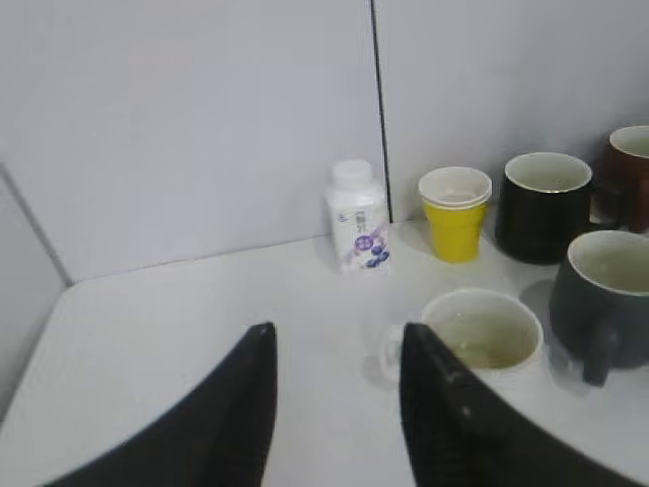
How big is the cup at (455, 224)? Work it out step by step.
Actual size ≈ 10.1 cm
Opposite edges: (455, 167), (455, 262)
Size in pixels = 262 − 167 = 95 px
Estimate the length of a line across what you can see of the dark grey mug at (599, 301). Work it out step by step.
Actual size ≈ 12.3 cm
Opposite edges: (599, 231), (599, 386)
Size in pixels = 386 − 231 = 155 px
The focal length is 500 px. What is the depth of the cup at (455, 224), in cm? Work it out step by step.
Distance from the camera = focal length × actual size ÷ size in pixels = 500 × 10.1 ÷ 95 = 53.2 cm
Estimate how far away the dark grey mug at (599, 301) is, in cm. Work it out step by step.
Distance from the camera = focal length × actual size ÷ size in pixels = 500 × 12.3 ÷ 155 = 39.7 cm
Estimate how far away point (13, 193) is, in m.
0.525
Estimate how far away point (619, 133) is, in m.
0.556
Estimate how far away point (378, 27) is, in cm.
48.3
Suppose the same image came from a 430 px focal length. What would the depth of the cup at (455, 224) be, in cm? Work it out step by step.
Distance from the camera = focal length × actual size ÷ size in pixels = 430 × 10.1 ÷ 95 = 45.7 cm
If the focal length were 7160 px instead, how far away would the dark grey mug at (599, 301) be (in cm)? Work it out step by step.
Distance from the camera = focal length × actual size ÷ size in pixels = 7160 × 12.3 ÷ 155 = 568.2 cm
